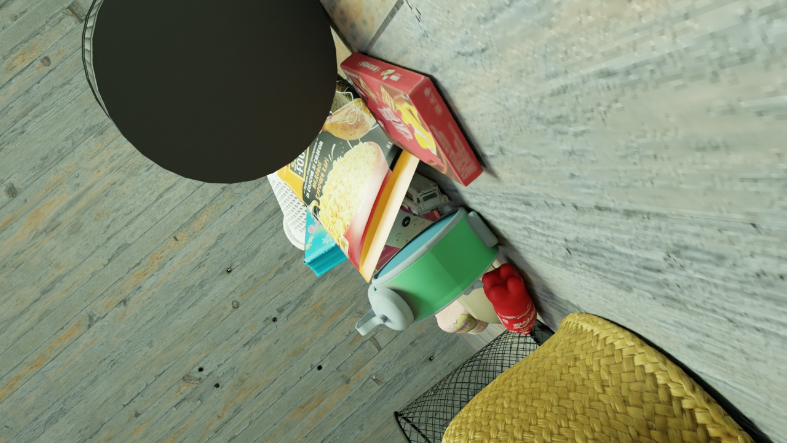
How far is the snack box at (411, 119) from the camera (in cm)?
44.3
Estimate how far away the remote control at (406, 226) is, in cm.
66.8
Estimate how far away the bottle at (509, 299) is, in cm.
61.6
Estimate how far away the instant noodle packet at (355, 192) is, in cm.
61.1
